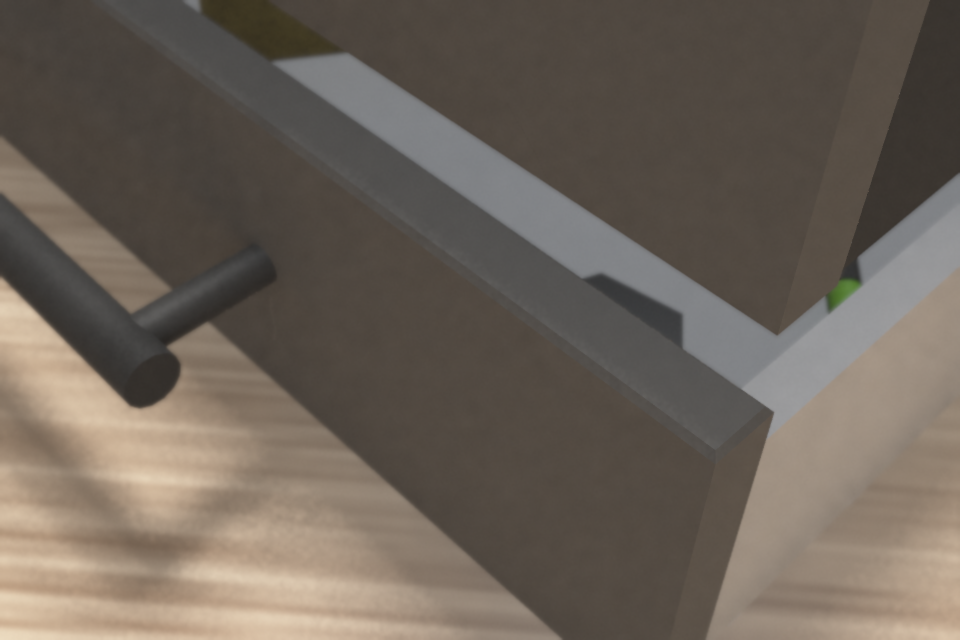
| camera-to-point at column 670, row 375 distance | 0.160 meters. |
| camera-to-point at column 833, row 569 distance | 0.238 meters. |
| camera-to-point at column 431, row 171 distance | 0.293 meters. |
